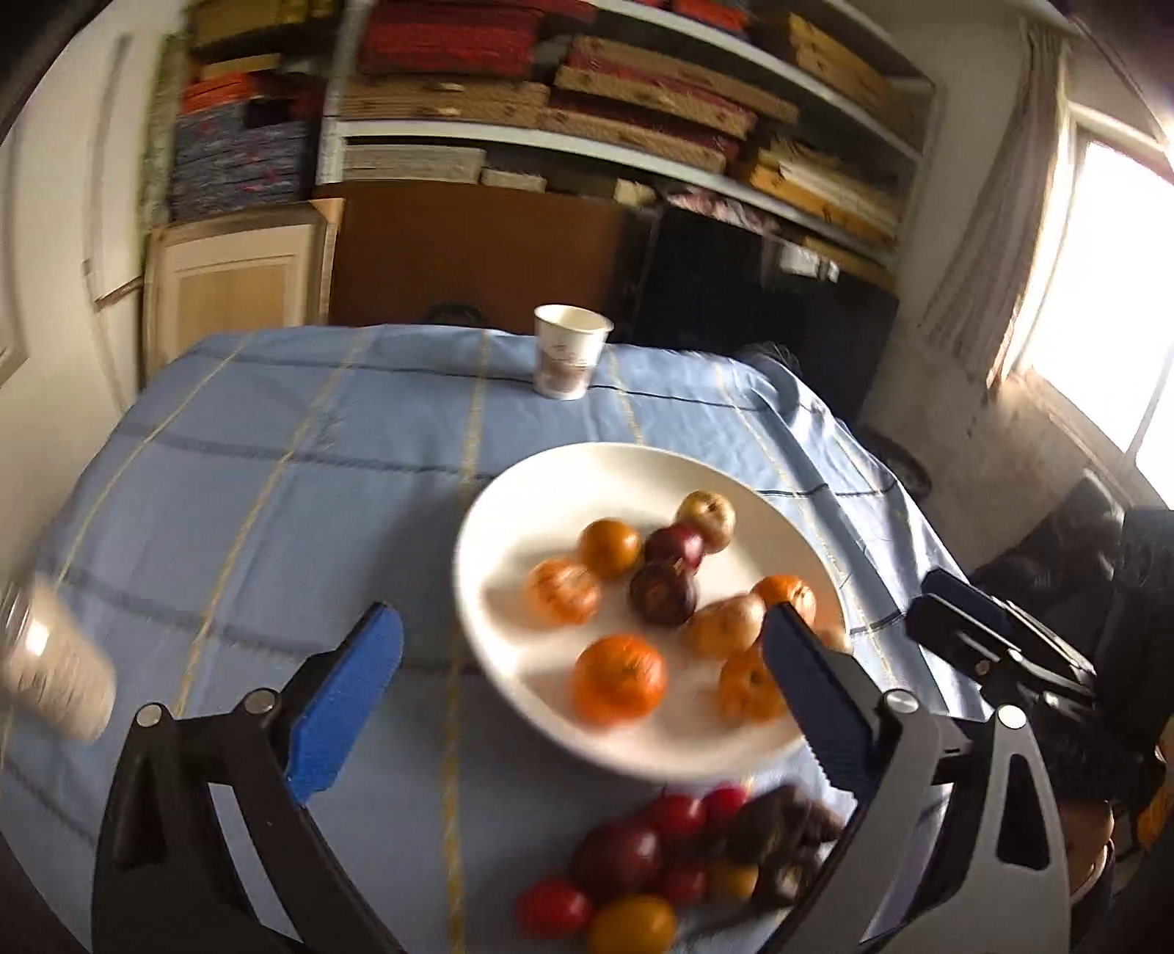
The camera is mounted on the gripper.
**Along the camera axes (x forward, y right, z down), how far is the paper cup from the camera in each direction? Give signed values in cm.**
(43.2, -1.1, -12.1)

